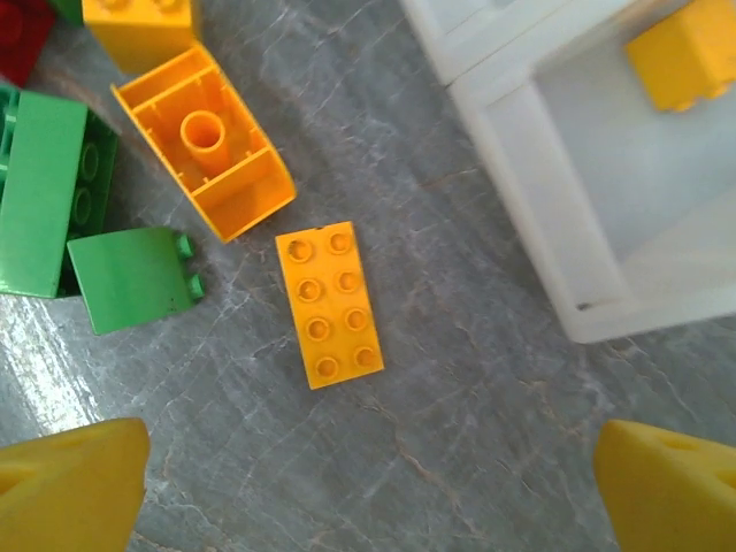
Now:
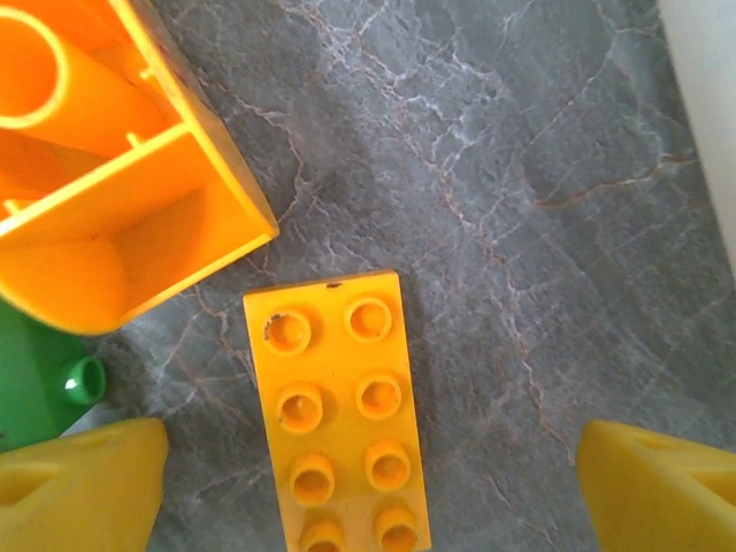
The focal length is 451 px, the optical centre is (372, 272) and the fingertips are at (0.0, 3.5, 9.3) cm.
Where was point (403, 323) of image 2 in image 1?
[356, 244]
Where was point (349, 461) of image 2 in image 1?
[335, 317]
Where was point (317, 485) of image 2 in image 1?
[321, 329]
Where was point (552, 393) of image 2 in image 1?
[441, 286]
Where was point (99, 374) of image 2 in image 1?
[202, 284]
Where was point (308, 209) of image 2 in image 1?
[302, 195]
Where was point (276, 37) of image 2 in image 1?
[280, 113]
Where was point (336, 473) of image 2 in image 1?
[329, 322]
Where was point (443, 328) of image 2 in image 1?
[378, 253]
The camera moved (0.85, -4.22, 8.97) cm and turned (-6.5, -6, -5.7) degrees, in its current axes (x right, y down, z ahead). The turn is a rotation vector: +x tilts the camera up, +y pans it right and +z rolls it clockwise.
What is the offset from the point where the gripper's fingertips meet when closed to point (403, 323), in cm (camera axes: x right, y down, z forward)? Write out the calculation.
In image 1: (356, 244)
Lens distortion: small
With the camera's turn undone = (356, 244) rotated by (6.5, 6, 5.7) degrees = (409, 193)
Disparity in y = 193 - 323 = -130 px
Pixels from centre = 193 - 272 = -79 px
Depth = (focal length * move down - pixels from centre * move ahead) / disparity = (451 * (-4.22) - (-79) * 8.97) / (-130) = (-1903.22 - (-708.63)) / (-130) = -1194.59 / (-130) = 9.2 cm
Right of the camera = (x - centre x) * depth / focal length = (403 - 372) * 9.2 / 451 = 0.6 cm
Down from the camera = (y - centre y) * depth / focal length = (323 - 272) * 9.2 / 451 = 1.0 cm
Offset = (right, down, depth) - fingertips = (0.6, 1.0, 9.2) - (0.0, 3.5, 9.3) = (0.6, -2.5, -0.1) cm
Is that point where the fingertips would close? no
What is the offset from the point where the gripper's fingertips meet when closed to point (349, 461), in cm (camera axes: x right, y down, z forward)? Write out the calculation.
In image 1: (335, 317)
Lens distortion: small
With the camera's turn undone = (335, 317) rotated by (6.5, 6, 5.7) degrees = (381, 264)
Disparity in y = 264 - 461 = -197 px
Pixels from centre = 264 - 272 = -8 px
Depth = (focal length * move down - pixels from centre * move ahead) / disparity = (451 * (-4.22) - (-8) * 8.97) / (-197) = (-1903.22 - (-71.76)) / (-197) = -1831.46 / (-197) = 9.3 cm
Right of the camera = (x - centre x) * depth / focal length = (349 - 372) * 9.3 / 451 = -0.5 cm
Down from the camera = (y - centre y) * depth / focal length = (461 - 272) * 9.3 / 451 = 3.9 cm
Offset = (right, down, depth) - fingertips = (-0.5, 3.9, 9.3) - (0.0, 3.5, 9.3) = (-0.5, 0.4, 0.0) cm
Is that point where the fingertips would close? yes
